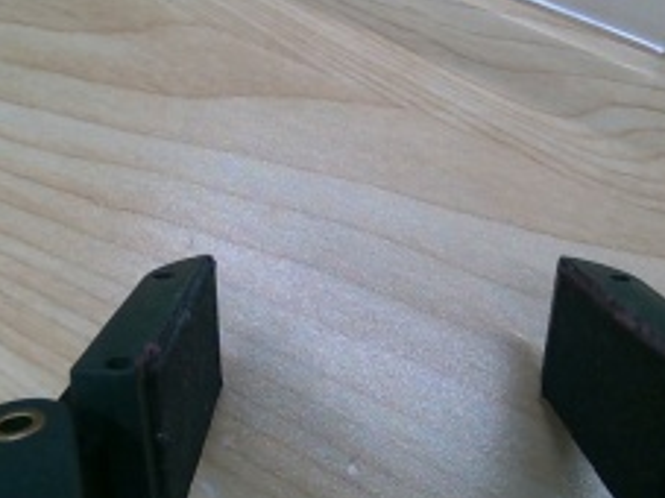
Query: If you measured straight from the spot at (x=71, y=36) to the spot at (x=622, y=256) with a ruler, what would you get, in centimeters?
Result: About 14.1 centimeters
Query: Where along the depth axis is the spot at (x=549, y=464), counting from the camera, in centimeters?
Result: About 10.9 centimeters
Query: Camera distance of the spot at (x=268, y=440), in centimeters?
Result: About 11.1 centimeters
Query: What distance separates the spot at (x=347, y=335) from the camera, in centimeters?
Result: About 12.1 centimeters
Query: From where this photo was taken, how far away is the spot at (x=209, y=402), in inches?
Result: About 3.7 inches
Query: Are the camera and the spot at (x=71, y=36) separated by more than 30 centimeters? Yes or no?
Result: No
